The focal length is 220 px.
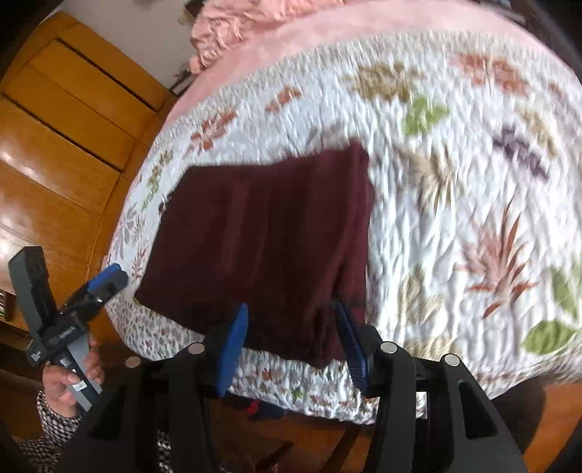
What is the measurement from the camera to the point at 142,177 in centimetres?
60.2

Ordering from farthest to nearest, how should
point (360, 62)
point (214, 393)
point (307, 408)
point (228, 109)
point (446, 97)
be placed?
point (228, 109), point (360, 62), point (446, 97), point (307, 408), point (214, 393)

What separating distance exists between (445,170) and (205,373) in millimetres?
251

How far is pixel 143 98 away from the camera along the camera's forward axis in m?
1.42

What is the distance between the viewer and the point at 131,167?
1447 mm

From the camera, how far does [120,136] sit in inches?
51.44

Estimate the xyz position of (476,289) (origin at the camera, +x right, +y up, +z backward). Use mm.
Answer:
(154, -34, -135)

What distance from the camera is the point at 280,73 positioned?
401 millimetres

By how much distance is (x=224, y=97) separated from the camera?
0.49 metres

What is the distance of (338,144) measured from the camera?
25.3 cm

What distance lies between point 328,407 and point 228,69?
101.1cm

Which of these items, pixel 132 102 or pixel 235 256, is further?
pixel 132 102

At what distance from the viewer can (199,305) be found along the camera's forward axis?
7.94 inches

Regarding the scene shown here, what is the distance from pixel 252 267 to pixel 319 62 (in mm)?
448

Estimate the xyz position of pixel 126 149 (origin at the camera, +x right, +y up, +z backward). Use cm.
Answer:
(-140.1, 83.8, -137.4)

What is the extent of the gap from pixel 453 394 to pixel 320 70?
19.19 inches

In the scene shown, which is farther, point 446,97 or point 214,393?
point 446,97
